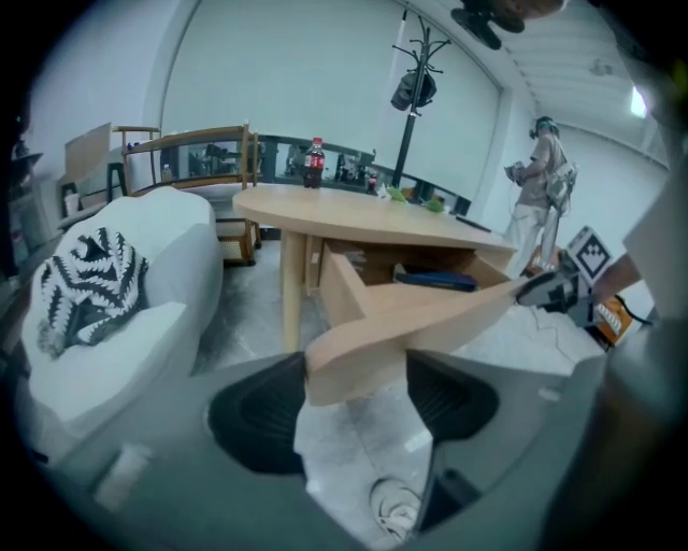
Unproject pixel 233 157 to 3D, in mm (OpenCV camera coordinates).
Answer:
(-907, -845, 925)

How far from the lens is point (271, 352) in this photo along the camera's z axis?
1.441 feet

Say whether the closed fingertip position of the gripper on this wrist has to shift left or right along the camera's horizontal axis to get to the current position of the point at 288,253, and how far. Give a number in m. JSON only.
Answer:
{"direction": "left", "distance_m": 0.101}

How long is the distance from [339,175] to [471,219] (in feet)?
6.423

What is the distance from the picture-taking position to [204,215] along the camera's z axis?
15.59 inches

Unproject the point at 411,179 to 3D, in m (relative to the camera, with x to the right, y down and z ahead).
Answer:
(0.614, -0.941, 1.530)

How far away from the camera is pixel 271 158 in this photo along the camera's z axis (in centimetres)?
99.6

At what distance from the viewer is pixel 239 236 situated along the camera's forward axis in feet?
2.324

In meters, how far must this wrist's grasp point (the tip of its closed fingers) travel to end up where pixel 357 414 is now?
0.398

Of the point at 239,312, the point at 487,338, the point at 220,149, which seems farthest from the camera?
the point at 220,149

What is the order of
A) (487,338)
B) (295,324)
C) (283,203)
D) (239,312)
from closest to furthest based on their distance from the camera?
1. (283,203)
2. (295,324)
3. (239,312)
4. (487,338)

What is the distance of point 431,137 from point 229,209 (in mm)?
1865

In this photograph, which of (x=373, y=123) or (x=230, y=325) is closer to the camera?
(x=230, y=325)

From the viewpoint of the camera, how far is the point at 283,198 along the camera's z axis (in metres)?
0.241

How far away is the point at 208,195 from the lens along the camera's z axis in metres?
0.844

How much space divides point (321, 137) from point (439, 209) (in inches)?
40.32

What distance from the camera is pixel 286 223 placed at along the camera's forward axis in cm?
15.4

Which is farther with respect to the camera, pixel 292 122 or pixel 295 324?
pixel 292 122

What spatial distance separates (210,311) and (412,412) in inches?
24.47

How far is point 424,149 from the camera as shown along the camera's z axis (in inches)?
51.18

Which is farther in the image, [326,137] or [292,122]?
[326,137]

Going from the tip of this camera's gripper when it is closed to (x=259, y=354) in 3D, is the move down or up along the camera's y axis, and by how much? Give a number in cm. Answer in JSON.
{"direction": "down", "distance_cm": 21.1}

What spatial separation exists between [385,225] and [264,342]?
512mm

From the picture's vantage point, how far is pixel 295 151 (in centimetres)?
109.5

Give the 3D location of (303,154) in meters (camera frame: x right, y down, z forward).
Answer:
(-0.402, -0.931, 1.133)

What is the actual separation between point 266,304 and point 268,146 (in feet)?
3.666

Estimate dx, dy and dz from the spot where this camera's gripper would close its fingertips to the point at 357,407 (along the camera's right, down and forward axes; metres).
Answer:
(0.004, 0.317, 0.243)
